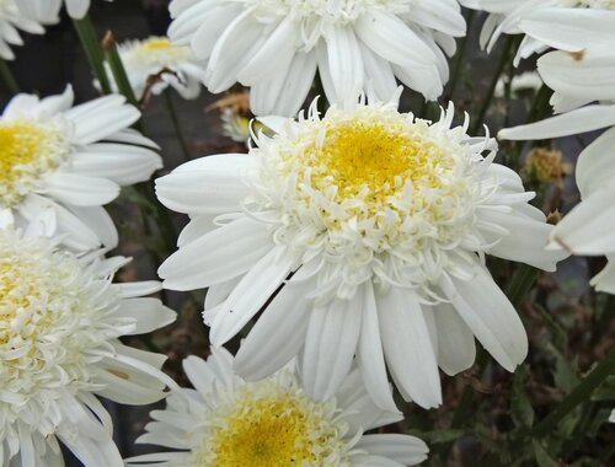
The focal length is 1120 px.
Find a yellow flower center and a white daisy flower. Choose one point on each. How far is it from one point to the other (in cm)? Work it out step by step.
Yellow flower center: at (378, 159), depth ≈ 23.7 cm
White daisy flower: at (356, 247), depth ≈ 22.8 cm
Offset across the image ≈ 1.9 cm
Depth offset = 23.7 − 22.8 = 0.9 cm
Total distance = √(offset across the image² + depth offset²) = √(1.9² + 0.9²) = 2.1 cm
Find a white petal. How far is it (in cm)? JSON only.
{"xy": [408, 345], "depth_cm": 22.7}
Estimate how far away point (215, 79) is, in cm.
28.7
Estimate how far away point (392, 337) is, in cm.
22.8
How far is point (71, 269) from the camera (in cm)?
27.3
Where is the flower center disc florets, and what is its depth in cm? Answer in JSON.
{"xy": [370, 188], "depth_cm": 23.4}
